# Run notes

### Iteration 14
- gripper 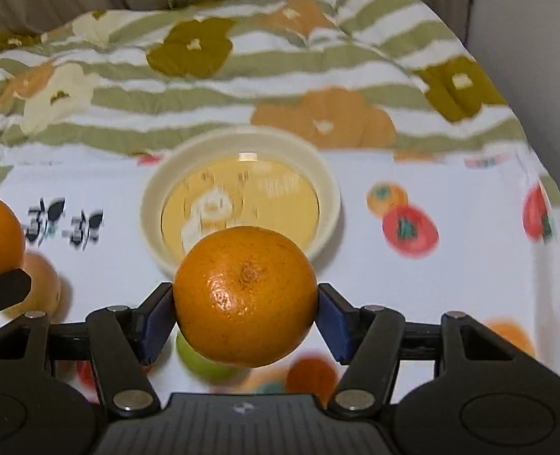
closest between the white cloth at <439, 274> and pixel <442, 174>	The white cloth at <439, 274>

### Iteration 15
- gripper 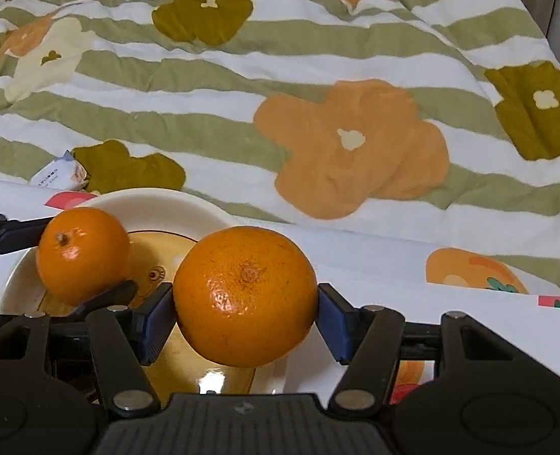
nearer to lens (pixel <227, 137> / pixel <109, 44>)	Pixel <227, 137>
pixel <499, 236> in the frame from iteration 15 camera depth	0.41 m
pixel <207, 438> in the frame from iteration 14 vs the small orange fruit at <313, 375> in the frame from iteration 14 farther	The small orange fruit at <313, 375> in the frame from iteration 14
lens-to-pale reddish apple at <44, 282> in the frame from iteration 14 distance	0.29 m
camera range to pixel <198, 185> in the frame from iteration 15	0.50 m
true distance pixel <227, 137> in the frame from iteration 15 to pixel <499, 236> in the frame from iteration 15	0.39 m
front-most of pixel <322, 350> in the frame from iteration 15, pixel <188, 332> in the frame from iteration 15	Pixel <188, 332> in the frame from iteration 15
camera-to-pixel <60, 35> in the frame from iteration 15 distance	0.72 m
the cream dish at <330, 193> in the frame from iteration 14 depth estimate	0.36 m
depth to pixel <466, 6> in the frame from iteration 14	1.09 m
